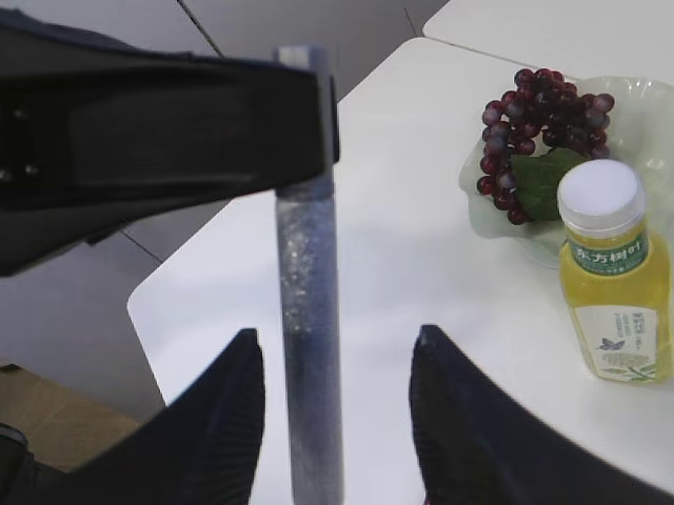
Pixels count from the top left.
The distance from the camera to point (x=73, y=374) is 50.5 inches.
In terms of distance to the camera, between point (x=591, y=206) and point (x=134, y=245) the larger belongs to point (x=134, y=245).
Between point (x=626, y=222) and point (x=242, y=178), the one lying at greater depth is point (x=626, y=222).
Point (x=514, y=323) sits 18.3 inches from the camera.
